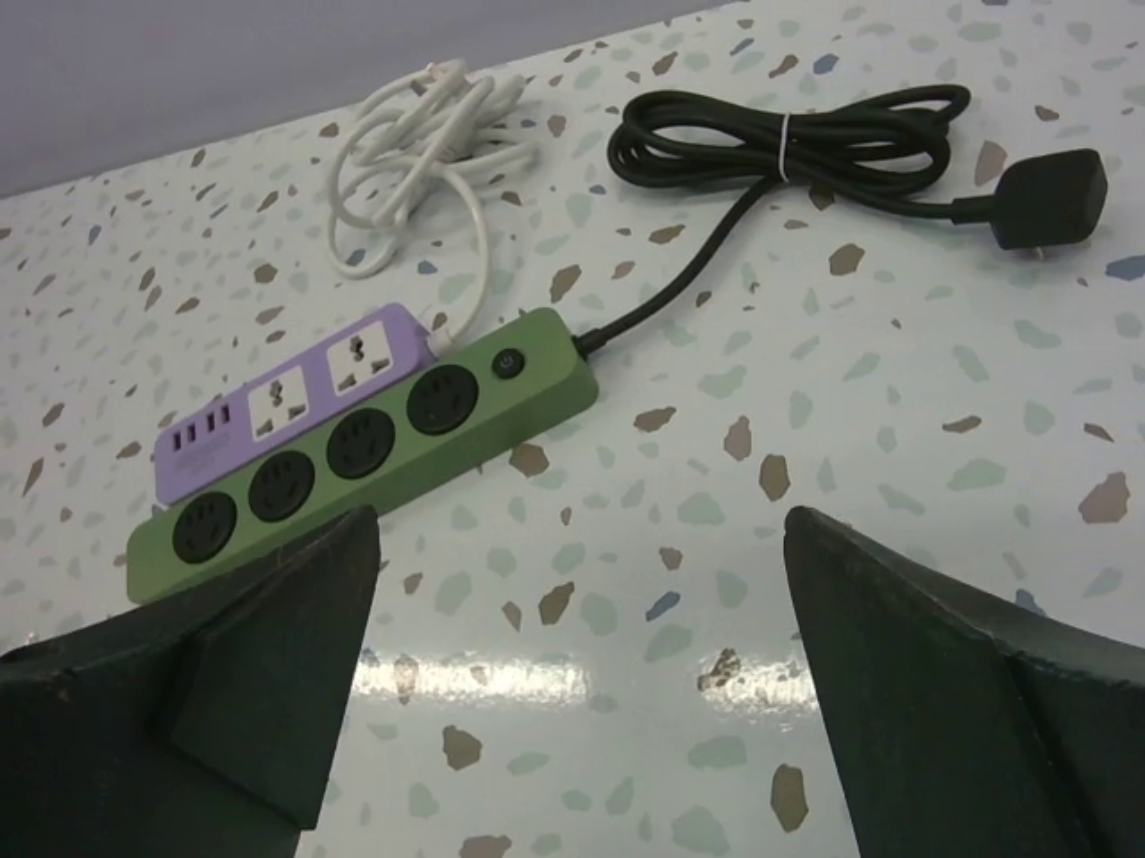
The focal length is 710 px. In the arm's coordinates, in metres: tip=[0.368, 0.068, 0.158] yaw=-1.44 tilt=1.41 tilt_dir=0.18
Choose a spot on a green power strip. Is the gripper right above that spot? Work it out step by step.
Green power strip: at (519, 383)
Going straight down, the gripper lands at: (709, 664)
Gap right in the image: about -0.068 m
Gap up in the image: about 0.122 m
Image right, in the arm's axes = (cos(yaw), sin(yaw)) = (cos(-1.44), sin(-1.44)) = (0.130, -0.991)
Image up, in the arm's axes = (-sin(yaw), cos(yaw)) = (0.991, 0.130)
Move = gap right * image right + gap up * image up = -0.068 * (0.130, -0.991) + 0.122 * (0.991, 0.130) = (0.112, 0.083) m
New position = tip + move = (0.368, 0.068) + (0.112, 0.083) = (0.480, 0.151) m
Distance to move = sqrt(0.112^2 + 0.083^2) = 0.139 m
Lined up (within 0.02 m)? 0.139 >= 0.02, so no
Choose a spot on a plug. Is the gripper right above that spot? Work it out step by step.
Plug: at (1047, 201)
Going straight down, the gripper lands at: (709, 664)
Gap right in the image: about 0.155 m
Gap up in the image: about 0.156 m
Image right, in the arm's axes = (cos(yaw), sin(yaw)) = (cos(-1.44), sin(-1.44)) = (0.130, -0.991)
Image up, in the arm's axes = (-sin(yaw), cos(yaw)) = (0.991, 0.130)
Move = gap right * image right + gap up * image up = 0.155 * (0.130, -0.991) + 0.156 * (0.991, 0.130) = (0.175, -0.133) m
New position = tip + move = (0.368, 0.068) + (0.175, -0.133) = (0.543, -0.065) m
Distance to move = sqrt(0.175^2 + (-0.133)^2) = 0.220 m
Lined up (within 0.02 m)? 0.220 >= 0.02, so no
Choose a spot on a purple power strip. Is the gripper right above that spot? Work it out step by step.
Purple power strip: at (360, 358)
Going straight down, the gripper lands at: (709, 664)
Gap right in the image: about -0.158 m
Gap up in the image: about 0.158 m
Image right, in the arm's axes = (cos(yaw), sin(yaw)) = (cos(-1.44), sin(-1.44)) = (0.130, -0.991)
Image up, in the arm's axes = (-sin(yaw), cos(yaw)) = (0.991, 0.130)
Move = gap right * image right + gap up * image up = -0.158 * (0.130, -0.991) + 0.158 * (0.991, 0.130) = (0.136, 0.177) m
New position = tip + move = (0.368, 0.068) + (0.136, 0.177) = (0.504, 0.245) m
Distance to move = sqrt(0.136^2 + 0.177^2) = 0.223 m
Lined up (within 0.02 m)? 0.223 >= 0.02, so no
